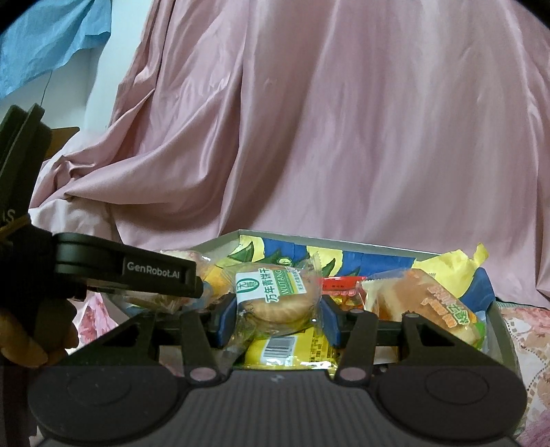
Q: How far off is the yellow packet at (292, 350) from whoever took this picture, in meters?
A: 0.121 m
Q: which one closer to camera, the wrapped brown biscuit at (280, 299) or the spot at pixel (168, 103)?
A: the wrapped brown biscuit at (280, 299)
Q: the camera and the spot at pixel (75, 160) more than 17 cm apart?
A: yes
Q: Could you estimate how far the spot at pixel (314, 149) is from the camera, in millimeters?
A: 437 mm
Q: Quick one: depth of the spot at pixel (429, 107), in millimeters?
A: 288 mm
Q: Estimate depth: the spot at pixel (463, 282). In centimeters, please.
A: 22.7 cm
